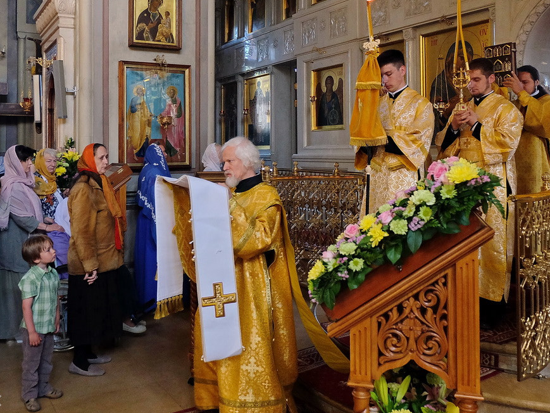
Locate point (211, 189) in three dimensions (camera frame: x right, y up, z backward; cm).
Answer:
(-34, 9, -293)

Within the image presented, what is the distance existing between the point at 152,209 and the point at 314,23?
21.6 feet

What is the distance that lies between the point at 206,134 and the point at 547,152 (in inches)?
156

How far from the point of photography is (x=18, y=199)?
5.01 meters

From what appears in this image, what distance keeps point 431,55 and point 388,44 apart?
3.47 ft

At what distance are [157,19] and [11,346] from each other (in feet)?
13.4

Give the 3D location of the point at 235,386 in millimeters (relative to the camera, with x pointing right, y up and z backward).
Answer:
(-224, -1008, -3114)

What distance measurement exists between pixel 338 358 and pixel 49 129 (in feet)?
19.9

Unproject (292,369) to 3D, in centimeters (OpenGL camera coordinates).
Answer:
(10, -96, -328)

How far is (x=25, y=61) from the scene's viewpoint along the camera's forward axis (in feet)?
38.0

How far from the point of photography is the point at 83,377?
4.34 m

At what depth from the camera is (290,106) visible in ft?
41.3

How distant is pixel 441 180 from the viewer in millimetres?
2311

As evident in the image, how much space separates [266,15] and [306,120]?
9.92 ft

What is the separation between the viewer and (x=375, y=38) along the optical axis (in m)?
9.93

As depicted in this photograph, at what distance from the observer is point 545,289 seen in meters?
3.40

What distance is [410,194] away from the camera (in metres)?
2.42

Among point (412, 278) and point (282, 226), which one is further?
point (282, 226)

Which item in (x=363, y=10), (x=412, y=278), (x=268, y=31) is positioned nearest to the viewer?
(x=412, y=278)

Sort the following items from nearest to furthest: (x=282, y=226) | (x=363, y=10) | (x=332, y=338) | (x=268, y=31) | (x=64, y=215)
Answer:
(x=282, y=226), (x=332, y=338), (x=64, y=215), (x=363, y=10), (x=268, y=31)

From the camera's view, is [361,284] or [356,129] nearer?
[361,284]

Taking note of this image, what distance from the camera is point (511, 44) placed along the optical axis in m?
4.32

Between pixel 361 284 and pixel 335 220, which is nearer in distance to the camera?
pixel 361 284
